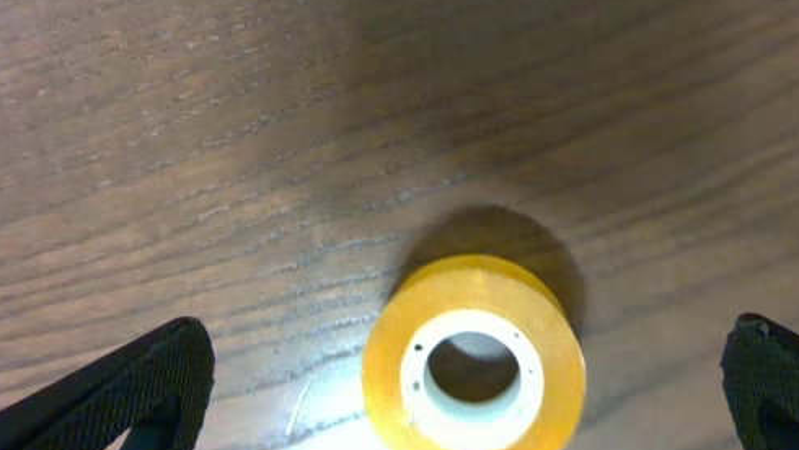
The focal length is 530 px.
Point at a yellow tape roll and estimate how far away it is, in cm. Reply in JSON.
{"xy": [472, 295], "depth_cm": 12.8}
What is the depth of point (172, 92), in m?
0.149
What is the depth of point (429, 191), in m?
0.146
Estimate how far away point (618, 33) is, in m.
0.141
